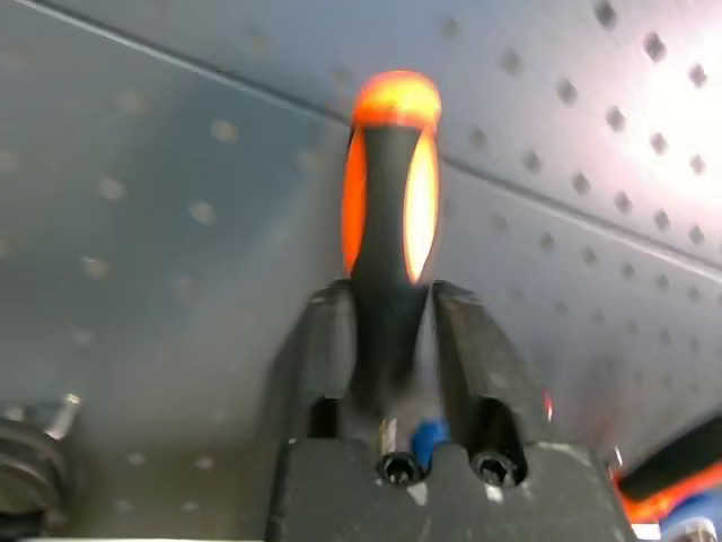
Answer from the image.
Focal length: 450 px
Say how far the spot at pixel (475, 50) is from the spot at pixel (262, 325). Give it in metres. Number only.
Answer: 0.112
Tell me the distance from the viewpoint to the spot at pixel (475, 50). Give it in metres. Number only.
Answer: 0.135
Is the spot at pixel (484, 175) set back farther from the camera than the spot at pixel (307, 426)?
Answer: yes
